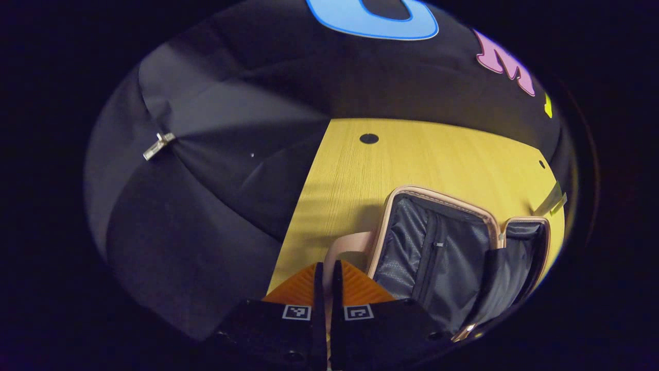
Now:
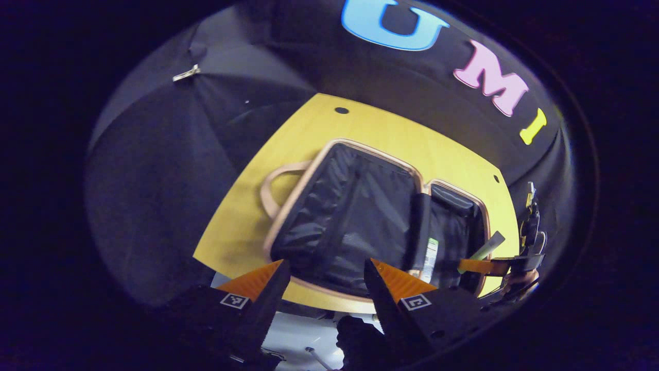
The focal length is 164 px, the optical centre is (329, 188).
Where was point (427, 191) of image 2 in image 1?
[503, 243]
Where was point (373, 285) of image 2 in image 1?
on the gripper
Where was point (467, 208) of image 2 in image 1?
[534, 231]
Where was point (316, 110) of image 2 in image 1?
[339, 144]
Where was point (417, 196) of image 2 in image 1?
[495, 254]
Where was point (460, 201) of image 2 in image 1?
[528, 229]
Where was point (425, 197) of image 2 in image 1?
[503, 254]
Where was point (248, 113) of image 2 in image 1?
[259, 168]
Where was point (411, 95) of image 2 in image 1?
[442, 94]
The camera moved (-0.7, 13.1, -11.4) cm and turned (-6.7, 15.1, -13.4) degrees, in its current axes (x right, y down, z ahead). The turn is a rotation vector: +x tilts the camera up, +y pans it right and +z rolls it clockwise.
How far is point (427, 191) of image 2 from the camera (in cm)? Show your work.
In image 1: (503, 243)
Lens distortion: too large to triangulate
Depth: about 32.4 cm
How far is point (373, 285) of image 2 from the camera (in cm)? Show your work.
In image 1: it moves with the camera, so can't triangulate
Depth: about 10.4 cm
